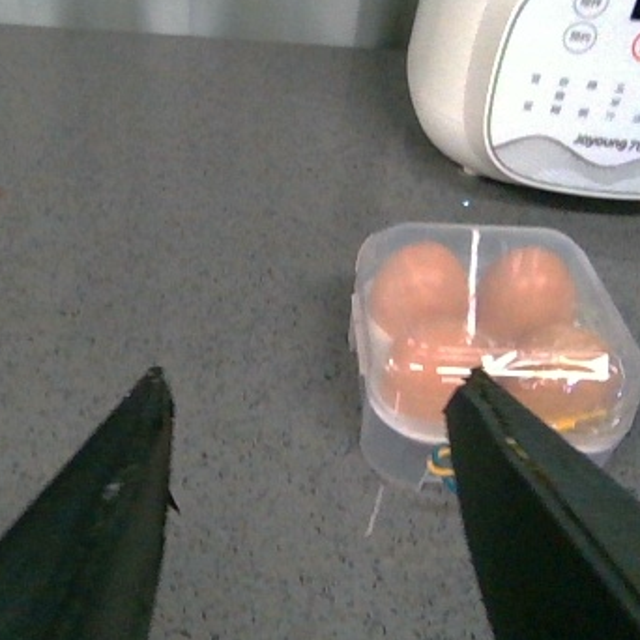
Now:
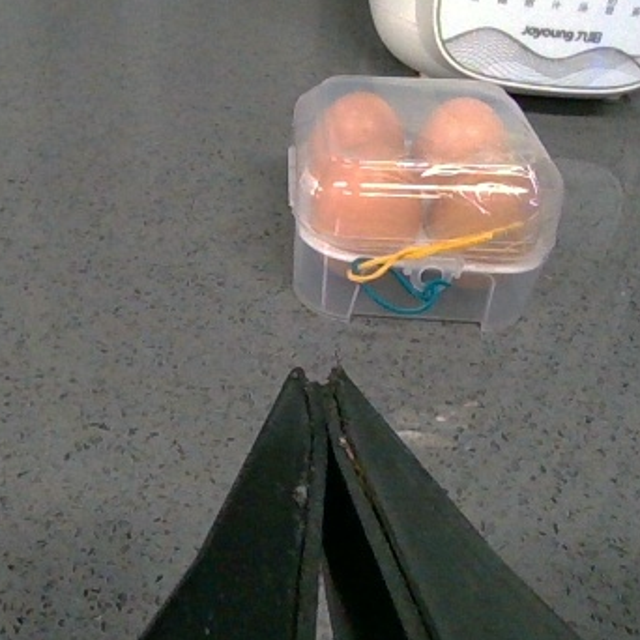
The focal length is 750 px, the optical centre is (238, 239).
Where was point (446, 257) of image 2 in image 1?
hidden
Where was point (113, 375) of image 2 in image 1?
[189, 566]
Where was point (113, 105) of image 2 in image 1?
[156, 212]
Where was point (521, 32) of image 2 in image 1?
[573, 141]
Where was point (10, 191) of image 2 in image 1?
[62, 326]
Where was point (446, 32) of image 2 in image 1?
[496, 139]
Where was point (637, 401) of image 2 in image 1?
out of view
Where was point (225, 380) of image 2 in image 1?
[303, 571]
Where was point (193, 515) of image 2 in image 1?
out of view
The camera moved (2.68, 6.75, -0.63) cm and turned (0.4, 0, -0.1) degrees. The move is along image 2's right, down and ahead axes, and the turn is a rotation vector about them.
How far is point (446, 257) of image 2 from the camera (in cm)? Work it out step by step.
Same point in image 1: hidden, so can't triangulate
Depth by eye: about 27.3 cm
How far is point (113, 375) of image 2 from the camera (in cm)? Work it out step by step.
Same point in image 1: (189, 566)
Lens distortion: small
With the camera's turn undone = (189, 566) rotated by (-0.4, 0, 0.1) degrees = (188, 572)
Disparity in y = 572 - 375 = 197 px
Pixels from centre = 572 - 239 = 333 px
Depth = (focal length * move down - pixels from centre * move ahead) / disparity = (750 * 6.75 - 333 * (-0.63)) / 197 = (5062.5 - (-209.79)) / 197 = 5272.29 / 197 = 26.8 cm
